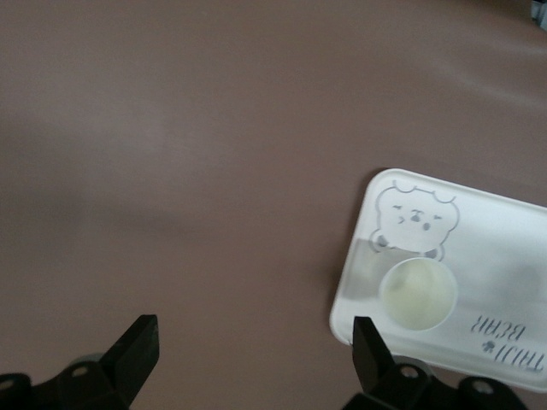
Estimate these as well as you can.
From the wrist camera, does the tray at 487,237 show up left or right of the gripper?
The tray at 487,237? right.
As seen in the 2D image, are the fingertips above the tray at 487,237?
No.
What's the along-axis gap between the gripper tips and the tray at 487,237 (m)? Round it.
It's 0.24m.
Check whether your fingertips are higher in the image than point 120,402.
Yes.
